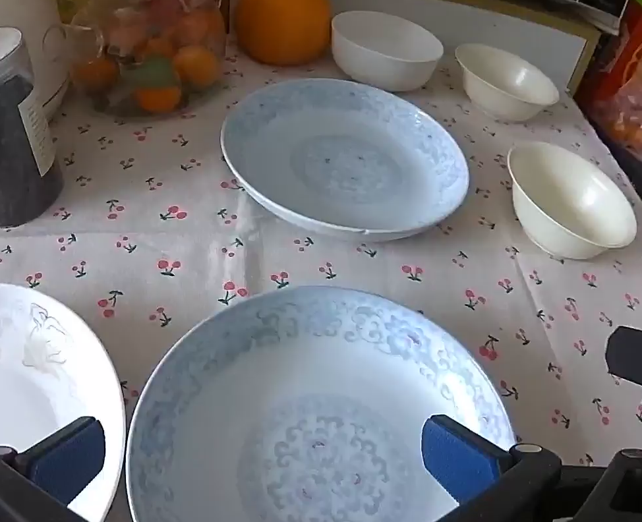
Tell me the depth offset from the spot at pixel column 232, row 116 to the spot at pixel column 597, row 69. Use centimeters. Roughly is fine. Roughly 30 centimetres.
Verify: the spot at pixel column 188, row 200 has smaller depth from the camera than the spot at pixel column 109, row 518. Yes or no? No.
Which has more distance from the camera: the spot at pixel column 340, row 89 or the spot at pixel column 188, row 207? The spot at pixel column 340, row 89.
